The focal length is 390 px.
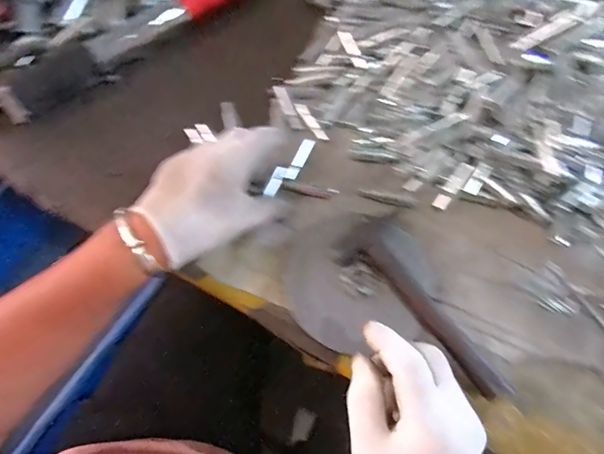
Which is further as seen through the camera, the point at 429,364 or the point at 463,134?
the point at 463,134

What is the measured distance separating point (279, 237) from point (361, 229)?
0.258ft

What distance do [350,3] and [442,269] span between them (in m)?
0.308

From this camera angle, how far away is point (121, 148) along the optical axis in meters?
0.544

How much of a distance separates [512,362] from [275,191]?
0.259 meters

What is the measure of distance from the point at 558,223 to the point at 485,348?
136 millimetres

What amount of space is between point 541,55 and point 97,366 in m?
0.603

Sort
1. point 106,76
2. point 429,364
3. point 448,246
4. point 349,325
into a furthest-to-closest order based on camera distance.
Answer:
point 106,76 > point 448,246 > point 349,325 > point 429,364

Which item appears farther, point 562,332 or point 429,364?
point 562,332

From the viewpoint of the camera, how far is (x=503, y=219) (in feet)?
1.233

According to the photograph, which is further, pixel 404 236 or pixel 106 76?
pixel 106 76

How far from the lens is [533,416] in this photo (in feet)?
1.038

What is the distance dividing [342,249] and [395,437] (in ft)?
0.537

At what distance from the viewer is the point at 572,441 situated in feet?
1.015

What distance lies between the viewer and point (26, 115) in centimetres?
41.8

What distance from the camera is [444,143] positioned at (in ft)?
1.298

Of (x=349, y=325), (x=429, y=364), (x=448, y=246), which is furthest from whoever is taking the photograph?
(x=448, y=246)

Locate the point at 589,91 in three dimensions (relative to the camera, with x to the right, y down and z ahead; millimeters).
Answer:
(262, -123, 358)

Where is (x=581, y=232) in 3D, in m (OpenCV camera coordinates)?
(0.253, 0.005, 0.358)

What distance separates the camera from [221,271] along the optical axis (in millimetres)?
357

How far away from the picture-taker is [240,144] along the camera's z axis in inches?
13.09

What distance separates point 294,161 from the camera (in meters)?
0.399

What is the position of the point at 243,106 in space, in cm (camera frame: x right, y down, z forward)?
(-9.2, -18.6, 61.2)
